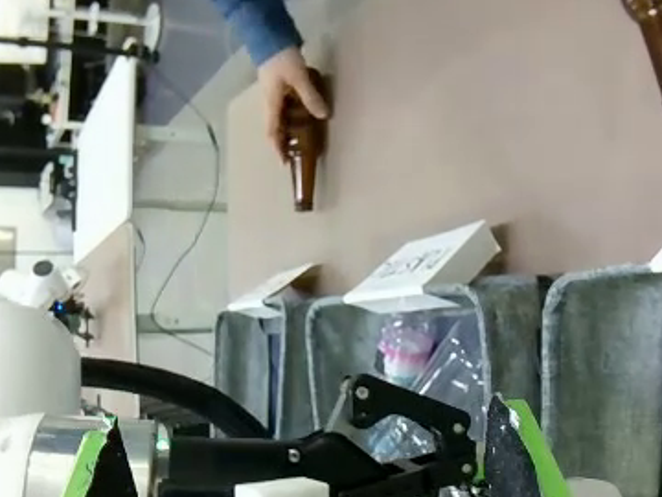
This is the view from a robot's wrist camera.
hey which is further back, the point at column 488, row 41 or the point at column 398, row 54 the point at column 398, row 54
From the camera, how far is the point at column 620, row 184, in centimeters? 48.0 cm
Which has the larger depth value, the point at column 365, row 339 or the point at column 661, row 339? the point at column 365, row 339
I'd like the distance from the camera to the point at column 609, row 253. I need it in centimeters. 48.7 cm
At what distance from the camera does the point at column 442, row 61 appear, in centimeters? 68.2 cm
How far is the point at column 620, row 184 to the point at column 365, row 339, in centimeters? 33.2 cm
